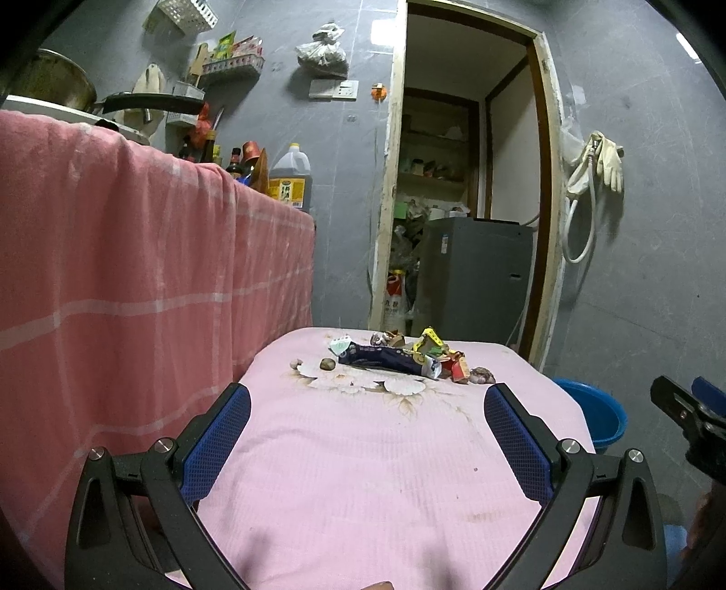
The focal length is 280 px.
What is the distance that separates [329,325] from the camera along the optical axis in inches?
37.31

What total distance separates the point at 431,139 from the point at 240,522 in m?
2.465

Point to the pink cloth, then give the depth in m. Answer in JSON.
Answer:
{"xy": [363, 477], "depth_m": 0.191}

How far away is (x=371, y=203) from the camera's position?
0.871m

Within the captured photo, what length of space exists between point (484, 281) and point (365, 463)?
127.1 cm

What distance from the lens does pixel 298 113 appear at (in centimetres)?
78.1

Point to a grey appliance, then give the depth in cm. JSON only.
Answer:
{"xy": [472, 277], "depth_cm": 129.0}

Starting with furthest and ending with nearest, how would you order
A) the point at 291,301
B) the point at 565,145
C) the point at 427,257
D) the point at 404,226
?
the point at 404,226 > the point at 427,257 > the point at 565,145 > the point at 291,301

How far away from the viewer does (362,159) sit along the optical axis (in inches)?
32.85

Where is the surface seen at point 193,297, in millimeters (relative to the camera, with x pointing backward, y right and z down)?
(-228, -163, -8)

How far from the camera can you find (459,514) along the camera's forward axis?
15.1cm

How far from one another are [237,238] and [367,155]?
0.684m

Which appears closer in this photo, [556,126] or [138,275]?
[138,275]

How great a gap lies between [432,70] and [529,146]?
989mm

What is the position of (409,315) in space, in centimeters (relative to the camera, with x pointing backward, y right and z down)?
(-190.6, 30.8, 6.7)

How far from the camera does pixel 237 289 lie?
33.3 centimetres

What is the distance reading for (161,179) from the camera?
0.493 feet

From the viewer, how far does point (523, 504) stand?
149 mm

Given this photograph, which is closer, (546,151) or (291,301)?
(291,301)
